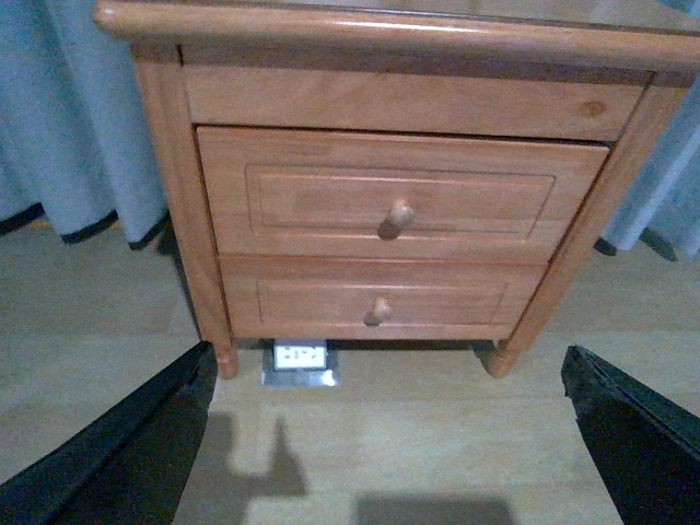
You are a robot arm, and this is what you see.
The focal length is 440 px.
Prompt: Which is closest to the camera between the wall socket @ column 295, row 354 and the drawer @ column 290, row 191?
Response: drawer

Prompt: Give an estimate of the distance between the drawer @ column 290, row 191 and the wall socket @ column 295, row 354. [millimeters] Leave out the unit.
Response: 330

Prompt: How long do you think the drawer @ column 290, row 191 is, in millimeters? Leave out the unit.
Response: 361

